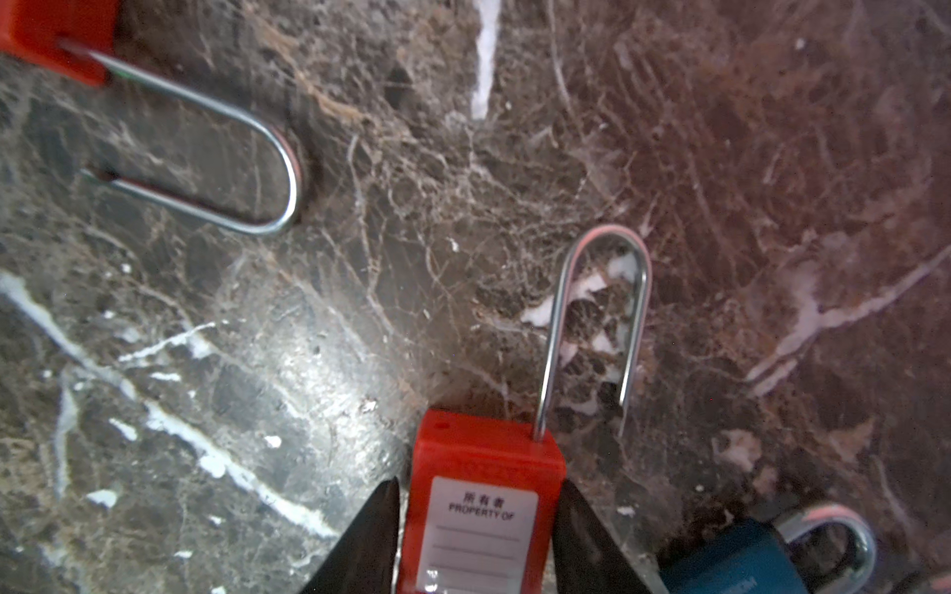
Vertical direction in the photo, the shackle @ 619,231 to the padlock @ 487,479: down.
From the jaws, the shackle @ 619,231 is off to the right as seen in the photo.
